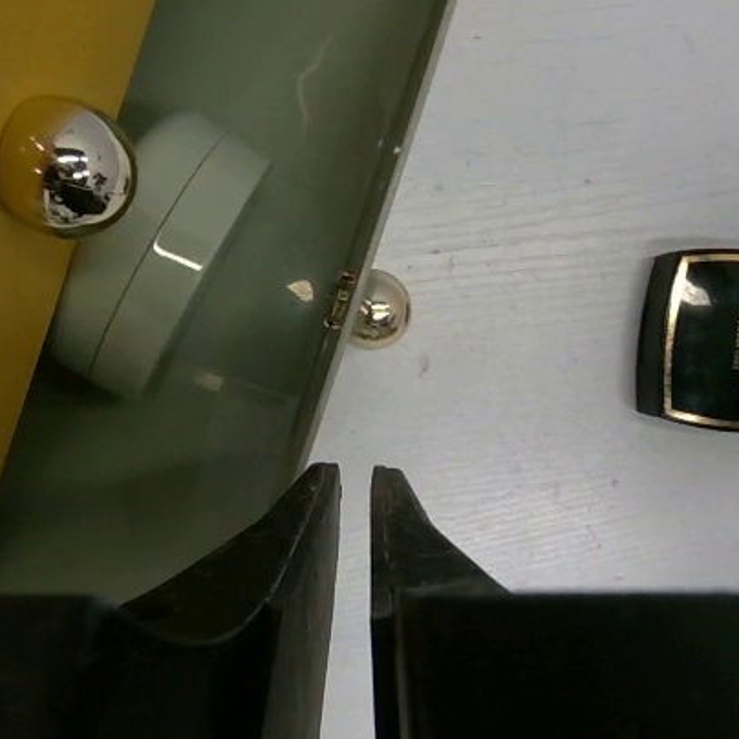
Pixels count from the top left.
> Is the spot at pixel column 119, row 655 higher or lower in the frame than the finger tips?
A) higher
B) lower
B
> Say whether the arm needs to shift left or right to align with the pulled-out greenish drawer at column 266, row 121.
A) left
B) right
A
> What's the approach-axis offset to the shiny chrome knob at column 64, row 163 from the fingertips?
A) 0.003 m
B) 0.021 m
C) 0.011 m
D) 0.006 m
B
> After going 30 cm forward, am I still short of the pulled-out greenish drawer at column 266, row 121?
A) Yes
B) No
B
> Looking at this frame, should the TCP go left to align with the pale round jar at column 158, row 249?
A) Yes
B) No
A
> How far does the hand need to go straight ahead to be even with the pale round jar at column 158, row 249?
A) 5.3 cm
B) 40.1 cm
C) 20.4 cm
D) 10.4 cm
A
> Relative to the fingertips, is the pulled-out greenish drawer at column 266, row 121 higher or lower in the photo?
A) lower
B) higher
B
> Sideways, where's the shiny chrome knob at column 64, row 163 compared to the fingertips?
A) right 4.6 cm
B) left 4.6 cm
B
